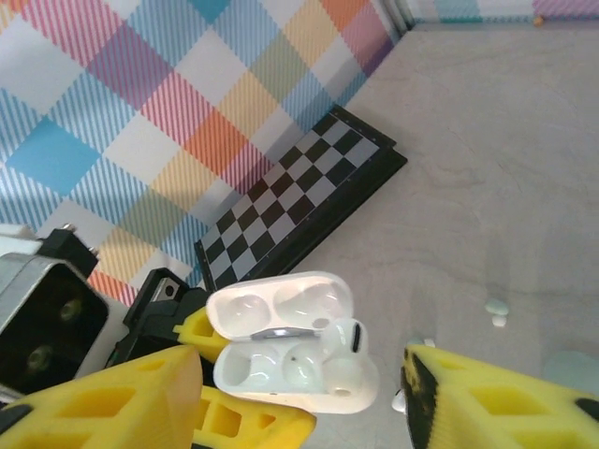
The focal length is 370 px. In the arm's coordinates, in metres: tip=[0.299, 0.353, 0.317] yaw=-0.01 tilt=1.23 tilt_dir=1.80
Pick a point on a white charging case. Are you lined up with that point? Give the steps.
White charging case: pixel (273, 318)
Going straight down, the gripper lands at: (356, 393)
Gap right in the image ≈ -0.024 m
Gap up in the image ≈ 0.027 m
Image right, in the arm's axes = (cos(yaw), sin(yaw)) = (cos(-0.01), sin(-0.01)) = (1.000, -0.010)
Image up, in the arm's axes = (-sin(yaw), cos(yaw)) = (0.010, 1.000)
Move = gap right × image right + gap up × image up = -0.024 × (1.000, -0.010) + 0.027 × (0.010, 1.000) = (-0.024, 0.027) m
Goal = tip + move = (0.299, 0.353) + (-0.024, 0.027) = (0.275, 0.380) m
Length of the move = √((-0.024)² + 0.027²) = 0.036 m
Lined up (within 0.02 m)? 0.036 ≥ 0.02, so no
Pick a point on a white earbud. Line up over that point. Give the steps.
White earbud: pixel (343, 339)
Going straight down, the gripper lands at: (356, 393)
Gap right in the image ≈ -0.001 m
Gap up in the image ≈ 0.016 m
Image right, in the arm's axes = (cos(yaw), sin(yaw)) = (cos(-0.01), sin(-0.01)) = (1.000, -0.010)
Image up, in the arm's axes = (-sin(yaw), cos(yaw)) = (0.010, 1.000)
Move = gap right × image right + gap up × image up = -0.001 × (1.000, -0.010) + 0.016 × (0.010, 1.000) = (-0.001, 0.016) m
Goal = tip + move = (0.299, 0.353) + (-0.001, 0.016) = (0.298, 0.369) m
Length of the move = √((-0.001)² + 0.016²) = 0.016 m
Already lined up (within 0.02 m)? 0.016 < 0.02, so yes
